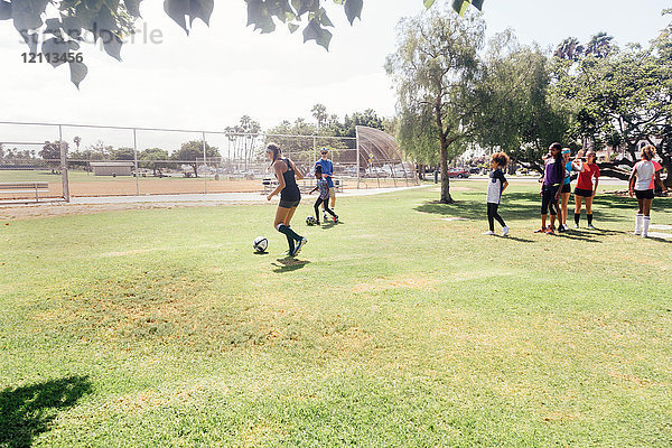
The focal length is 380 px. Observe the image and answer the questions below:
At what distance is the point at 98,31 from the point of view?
2.42 m

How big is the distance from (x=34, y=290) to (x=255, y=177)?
25648mm

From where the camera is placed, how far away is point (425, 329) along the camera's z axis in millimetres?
3945

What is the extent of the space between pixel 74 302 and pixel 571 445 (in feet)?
17.2

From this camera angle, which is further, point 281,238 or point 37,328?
point 281,238

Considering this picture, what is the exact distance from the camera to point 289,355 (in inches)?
136

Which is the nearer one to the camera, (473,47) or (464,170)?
(473,47)

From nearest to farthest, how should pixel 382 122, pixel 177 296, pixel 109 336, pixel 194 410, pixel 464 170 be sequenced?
pixel 194 410, pixel 109 336, pixel 177 296, pixel 464 170, pixel 382 122

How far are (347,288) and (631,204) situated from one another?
18294 mm

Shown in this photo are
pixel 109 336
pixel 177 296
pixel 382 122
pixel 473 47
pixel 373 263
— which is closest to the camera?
pixel 109 336

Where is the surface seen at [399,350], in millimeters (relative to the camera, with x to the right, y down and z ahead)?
(583, 1161, 3537)

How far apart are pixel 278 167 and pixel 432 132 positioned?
13.8 metres

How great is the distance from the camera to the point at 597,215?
13.7 meters

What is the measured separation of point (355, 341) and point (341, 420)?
3.98 feet

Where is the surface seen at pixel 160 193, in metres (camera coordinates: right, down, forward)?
(-10.33, -1.82, 22.62)

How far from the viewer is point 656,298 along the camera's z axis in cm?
480

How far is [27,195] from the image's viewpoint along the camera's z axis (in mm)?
18516

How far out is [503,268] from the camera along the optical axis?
6.38 metres

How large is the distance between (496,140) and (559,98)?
22.1 ft

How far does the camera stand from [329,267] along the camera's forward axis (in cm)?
648

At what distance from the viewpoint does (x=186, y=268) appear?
6.33 m

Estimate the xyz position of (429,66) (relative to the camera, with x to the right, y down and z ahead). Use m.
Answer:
(4.37, -7.35, 17.92)

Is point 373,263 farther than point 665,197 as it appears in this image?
No
